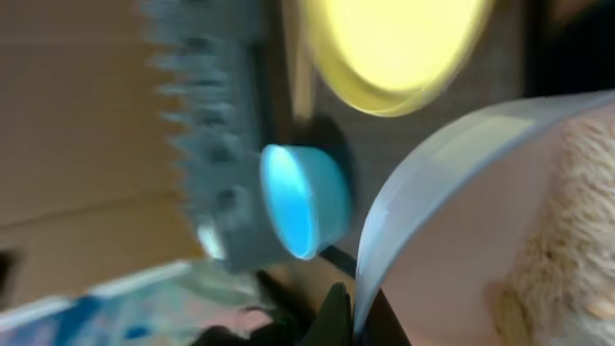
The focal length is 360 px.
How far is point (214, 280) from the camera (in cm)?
104.3
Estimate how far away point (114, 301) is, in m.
0.907
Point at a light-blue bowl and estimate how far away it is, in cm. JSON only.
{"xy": [303, 185], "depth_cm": 32.3}
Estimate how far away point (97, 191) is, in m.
0.852
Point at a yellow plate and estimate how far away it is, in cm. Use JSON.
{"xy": [393, 34], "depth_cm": 25.3}
